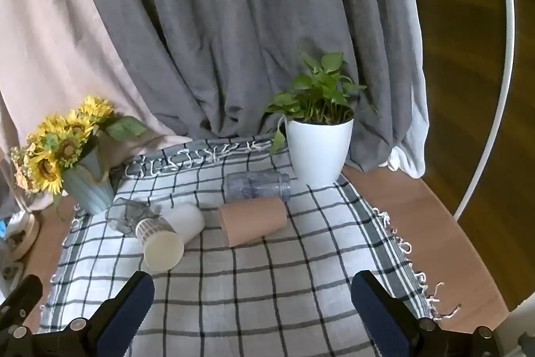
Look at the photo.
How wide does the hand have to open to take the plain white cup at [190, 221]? Approximately 6 centimeters.
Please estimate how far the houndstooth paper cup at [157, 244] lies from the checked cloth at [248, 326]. Approximately 19 centimeters.
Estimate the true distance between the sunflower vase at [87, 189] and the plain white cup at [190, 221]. Approximately 29 centimeters.
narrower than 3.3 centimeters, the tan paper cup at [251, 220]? No.
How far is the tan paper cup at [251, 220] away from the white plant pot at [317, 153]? Approximately 18 centimeters.
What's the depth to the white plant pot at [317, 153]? Approximately 44 centimeters.
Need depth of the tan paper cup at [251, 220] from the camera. Approximately 39 centimeters.
